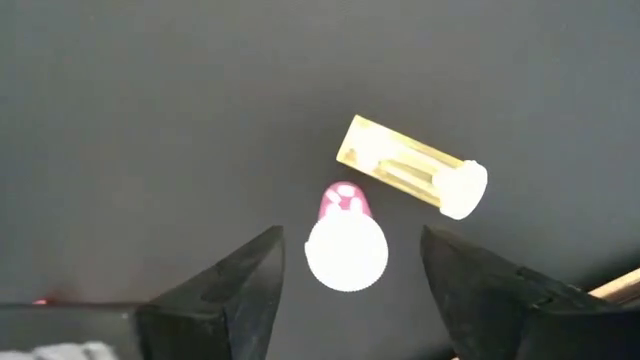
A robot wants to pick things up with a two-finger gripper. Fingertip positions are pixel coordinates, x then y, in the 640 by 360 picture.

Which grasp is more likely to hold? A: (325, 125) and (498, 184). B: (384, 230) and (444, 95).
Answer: A

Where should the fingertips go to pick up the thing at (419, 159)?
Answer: [[330, 120], [486, 205]]

